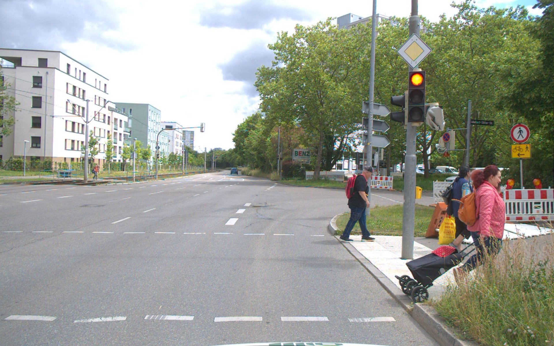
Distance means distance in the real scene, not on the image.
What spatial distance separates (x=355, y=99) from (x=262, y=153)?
1286 inches

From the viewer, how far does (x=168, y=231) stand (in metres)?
11.0

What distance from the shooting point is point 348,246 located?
9.37 meters

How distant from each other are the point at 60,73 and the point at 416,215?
70.3 meters

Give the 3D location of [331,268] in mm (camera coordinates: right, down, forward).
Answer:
(794, 1477, 7319)

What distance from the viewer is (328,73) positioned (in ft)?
139

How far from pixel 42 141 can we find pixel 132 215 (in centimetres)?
6387

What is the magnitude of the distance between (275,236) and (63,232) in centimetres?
488

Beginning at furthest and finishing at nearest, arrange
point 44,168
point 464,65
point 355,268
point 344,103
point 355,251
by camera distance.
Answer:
point 44,168 > point 344,103 > point 464,65 > point 355,251 > point 355,268

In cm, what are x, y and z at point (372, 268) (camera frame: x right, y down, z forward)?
(140, 145, 720)

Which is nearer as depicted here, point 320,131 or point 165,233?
point 165,233

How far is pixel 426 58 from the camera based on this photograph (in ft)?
25.5

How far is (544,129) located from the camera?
20313 mm

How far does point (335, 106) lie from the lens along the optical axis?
3988 centimetres

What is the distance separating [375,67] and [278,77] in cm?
3281

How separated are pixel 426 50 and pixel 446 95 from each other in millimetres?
30926

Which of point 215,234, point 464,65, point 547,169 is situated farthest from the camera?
point 464,65

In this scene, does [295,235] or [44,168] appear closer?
[295,235]

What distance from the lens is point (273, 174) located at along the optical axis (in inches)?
2466

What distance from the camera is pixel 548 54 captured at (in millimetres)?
16110

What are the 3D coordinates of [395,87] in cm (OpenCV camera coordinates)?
(1011, -701, 4130)

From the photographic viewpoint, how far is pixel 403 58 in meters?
7.77

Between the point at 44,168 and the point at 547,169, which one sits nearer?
the point at 547,169
